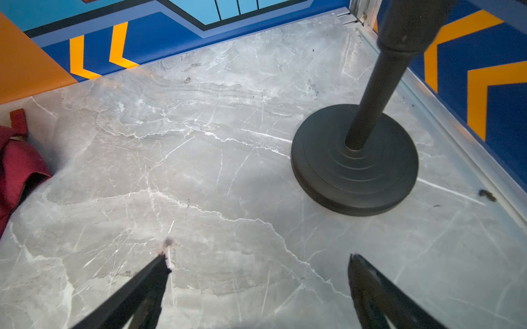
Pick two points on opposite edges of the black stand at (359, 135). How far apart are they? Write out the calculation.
Physical size ≈ 13.2 cm
Edge pixels: (342, 213), (386, 15)
Size in pixels = √((386 − 342)² + (213 − 15)²) = 203 px
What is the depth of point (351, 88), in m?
0.237
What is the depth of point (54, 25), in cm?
31.0
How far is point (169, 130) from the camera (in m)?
0.254
